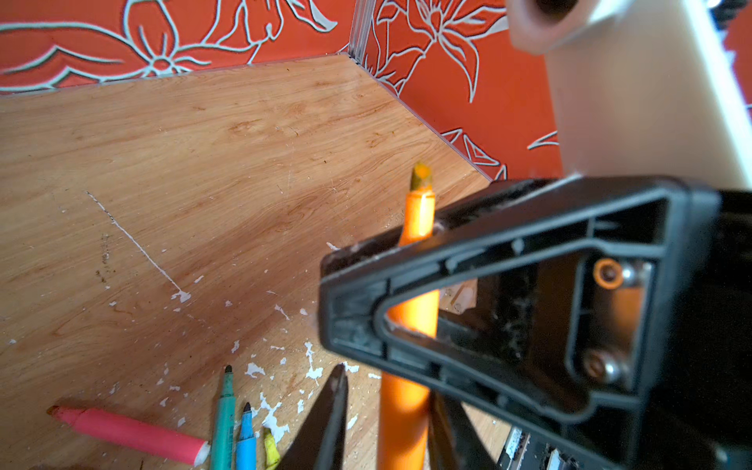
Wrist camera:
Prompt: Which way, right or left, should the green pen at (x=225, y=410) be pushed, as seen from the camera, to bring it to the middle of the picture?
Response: right

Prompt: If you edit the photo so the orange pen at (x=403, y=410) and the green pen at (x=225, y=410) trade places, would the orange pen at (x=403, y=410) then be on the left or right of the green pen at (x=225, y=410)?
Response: left

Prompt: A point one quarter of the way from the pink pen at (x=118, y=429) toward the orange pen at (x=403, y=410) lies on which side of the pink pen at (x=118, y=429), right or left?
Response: right

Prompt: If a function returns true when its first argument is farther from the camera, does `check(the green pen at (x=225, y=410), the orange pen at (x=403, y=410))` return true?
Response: yes

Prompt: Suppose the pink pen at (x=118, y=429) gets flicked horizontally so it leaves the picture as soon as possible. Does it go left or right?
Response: left

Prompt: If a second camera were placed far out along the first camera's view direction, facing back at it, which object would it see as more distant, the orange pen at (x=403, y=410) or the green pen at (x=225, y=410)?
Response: the orange pen

